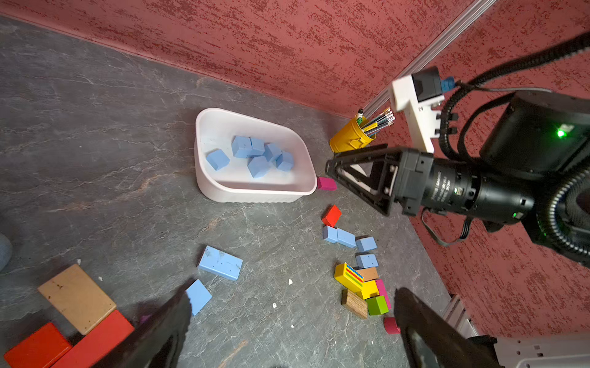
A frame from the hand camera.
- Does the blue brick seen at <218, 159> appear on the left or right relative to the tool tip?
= left
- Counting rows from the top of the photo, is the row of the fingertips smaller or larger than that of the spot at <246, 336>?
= Smaller
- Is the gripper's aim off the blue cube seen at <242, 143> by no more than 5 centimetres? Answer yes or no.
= No
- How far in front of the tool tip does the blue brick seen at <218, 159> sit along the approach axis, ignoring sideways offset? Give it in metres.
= 0.302
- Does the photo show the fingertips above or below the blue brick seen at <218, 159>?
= Below
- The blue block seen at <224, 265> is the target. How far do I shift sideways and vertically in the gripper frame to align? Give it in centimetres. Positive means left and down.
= [10.2, 15.6]
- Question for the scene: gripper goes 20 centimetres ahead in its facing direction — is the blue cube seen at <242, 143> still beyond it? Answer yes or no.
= Yes
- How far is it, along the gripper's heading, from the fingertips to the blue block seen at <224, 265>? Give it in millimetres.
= 163
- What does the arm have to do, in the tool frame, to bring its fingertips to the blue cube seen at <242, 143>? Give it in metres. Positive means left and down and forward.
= [0.101, 0.036, 0.348]
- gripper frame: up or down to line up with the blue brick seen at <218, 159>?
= down
